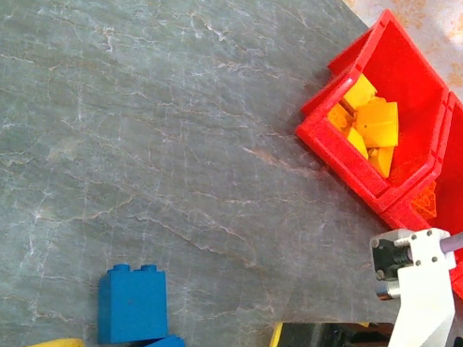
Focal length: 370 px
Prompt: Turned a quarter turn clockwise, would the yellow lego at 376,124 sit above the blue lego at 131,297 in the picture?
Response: no

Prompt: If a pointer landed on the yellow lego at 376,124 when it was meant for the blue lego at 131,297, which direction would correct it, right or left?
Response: left

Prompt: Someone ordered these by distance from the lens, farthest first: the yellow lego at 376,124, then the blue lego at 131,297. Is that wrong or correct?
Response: correct

